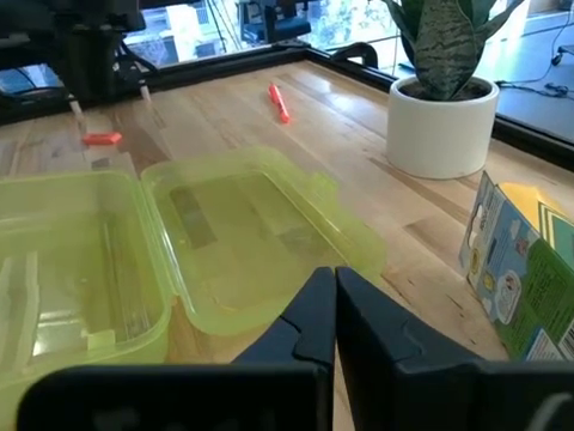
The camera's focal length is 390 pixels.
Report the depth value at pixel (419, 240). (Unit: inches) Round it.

12 inches

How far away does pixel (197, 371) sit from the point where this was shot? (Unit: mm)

36 millimetres

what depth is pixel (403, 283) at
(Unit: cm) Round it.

26 centimetres

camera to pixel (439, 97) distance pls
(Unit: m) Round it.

0.35 metres

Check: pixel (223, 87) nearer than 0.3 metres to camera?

No

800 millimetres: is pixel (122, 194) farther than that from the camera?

No

